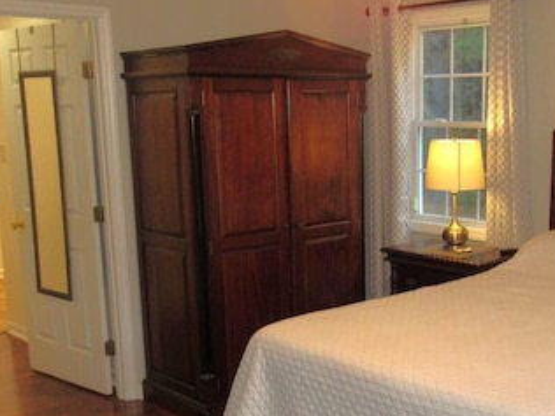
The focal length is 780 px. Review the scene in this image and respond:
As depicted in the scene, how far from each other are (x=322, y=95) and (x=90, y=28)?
47.6 inches

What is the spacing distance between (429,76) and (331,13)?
78cm

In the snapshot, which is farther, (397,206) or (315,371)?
(397,206)

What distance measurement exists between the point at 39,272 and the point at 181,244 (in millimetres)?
1276

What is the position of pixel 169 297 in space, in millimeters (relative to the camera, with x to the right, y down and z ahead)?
(-557, 472, 4179)

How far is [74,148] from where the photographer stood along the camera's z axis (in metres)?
4.40

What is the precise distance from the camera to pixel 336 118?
14.3 feet

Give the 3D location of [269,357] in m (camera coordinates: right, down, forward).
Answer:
(-0.02, 0.49, 2.54)

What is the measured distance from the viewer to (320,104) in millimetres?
4290

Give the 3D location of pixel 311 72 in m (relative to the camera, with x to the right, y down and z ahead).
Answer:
(0.19, -0.71, 4.23)

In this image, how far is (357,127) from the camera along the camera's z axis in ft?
14.7

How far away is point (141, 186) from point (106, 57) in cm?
67

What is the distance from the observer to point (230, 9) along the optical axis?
459 centimetres

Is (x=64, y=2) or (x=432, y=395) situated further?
(x=64, y=2)

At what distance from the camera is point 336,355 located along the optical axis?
2.33 meters

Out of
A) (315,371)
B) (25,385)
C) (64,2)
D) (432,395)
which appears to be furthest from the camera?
(25,385)

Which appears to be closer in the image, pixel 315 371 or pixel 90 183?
pixel 315 371

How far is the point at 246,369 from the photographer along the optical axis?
102 inches

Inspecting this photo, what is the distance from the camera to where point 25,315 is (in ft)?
18.8

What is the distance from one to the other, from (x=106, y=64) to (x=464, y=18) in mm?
1921

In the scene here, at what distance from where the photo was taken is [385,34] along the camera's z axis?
15.2 feet

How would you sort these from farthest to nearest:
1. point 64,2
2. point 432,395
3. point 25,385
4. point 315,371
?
point 25,385 → point 64,2 → point 315,371 → point 432,395

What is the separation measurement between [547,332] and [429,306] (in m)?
0.52
